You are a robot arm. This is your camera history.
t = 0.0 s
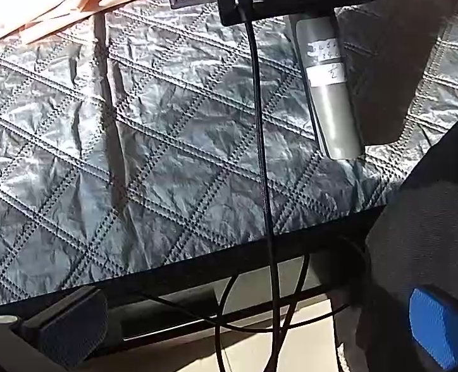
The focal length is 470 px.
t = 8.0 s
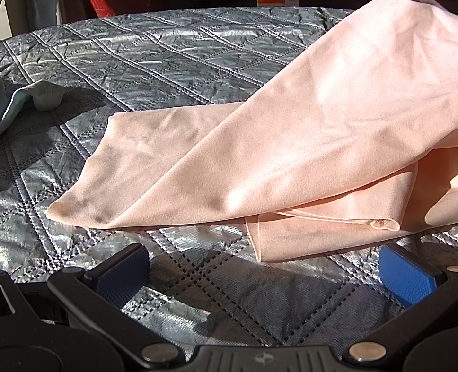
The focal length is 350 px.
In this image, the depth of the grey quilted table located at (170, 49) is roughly 0.363 m.
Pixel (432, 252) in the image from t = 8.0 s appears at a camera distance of 0.147 m.
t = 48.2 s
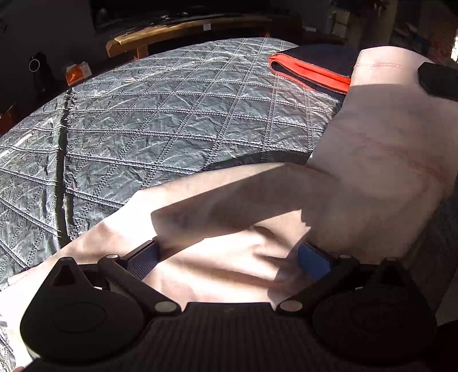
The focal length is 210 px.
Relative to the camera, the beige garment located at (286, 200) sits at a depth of 0.154 m.
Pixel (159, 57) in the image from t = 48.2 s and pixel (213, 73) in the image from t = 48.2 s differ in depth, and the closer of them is pixel (213, 73) in the image from t = 48.2 s.
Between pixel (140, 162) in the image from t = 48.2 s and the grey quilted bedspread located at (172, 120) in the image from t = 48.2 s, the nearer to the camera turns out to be pixel (140, 162) in the image from t = 48.2 s.
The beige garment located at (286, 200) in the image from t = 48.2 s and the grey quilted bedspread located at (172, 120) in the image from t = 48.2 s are 0.173 m apart.
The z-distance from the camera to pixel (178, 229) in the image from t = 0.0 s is 0.308 m.
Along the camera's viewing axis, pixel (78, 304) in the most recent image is 0.051 m out.
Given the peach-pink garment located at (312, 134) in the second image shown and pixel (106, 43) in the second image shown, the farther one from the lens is pixel (106, 43) in the second image shown.
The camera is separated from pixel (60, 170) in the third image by 0.199 m.
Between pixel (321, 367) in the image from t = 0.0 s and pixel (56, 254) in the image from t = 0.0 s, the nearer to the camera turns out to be pixel (56, 254) in the image from t = 0.0 s.
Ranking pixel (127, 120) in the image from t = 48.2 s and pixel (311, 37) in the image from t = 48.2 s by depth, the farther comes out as pixel (311, 37) in the image from t = 48.2 s.
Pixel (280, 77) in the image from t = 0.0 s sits 0.363 m from the camera.
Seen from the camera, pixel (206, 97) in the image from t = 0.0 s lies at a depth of 0.357 m.
